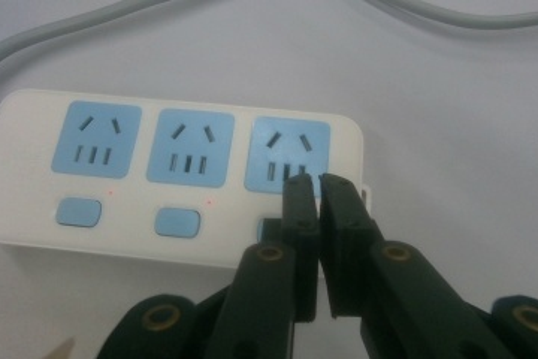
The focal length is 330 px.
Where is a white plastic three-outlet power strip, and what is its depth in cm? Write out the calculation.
Pixel: (172, 175)
Edges: (160, 259), (173, 101)
Size in the image = √((173 − 160)² + (259 − 101)²) = 159 px
Physical size ≈ 6.9 cm
Distance = focal length × physical size / size in the image = 330 × 6.9 / 159 = 14.3 cm
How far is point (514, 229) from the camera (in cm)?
16.1
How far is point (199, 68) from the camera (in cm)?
18.5
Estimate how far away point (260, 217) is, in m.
0.13
